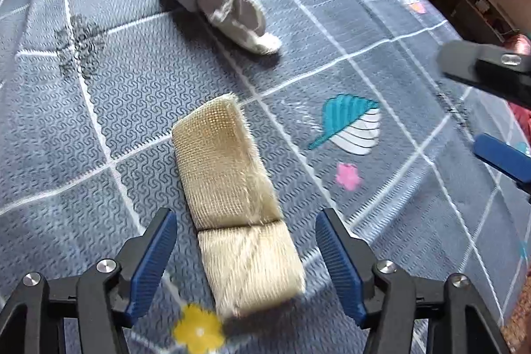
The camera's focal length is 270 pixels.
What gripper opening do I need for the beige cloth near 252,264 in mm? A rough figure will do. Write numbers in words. Forty-two millimetres
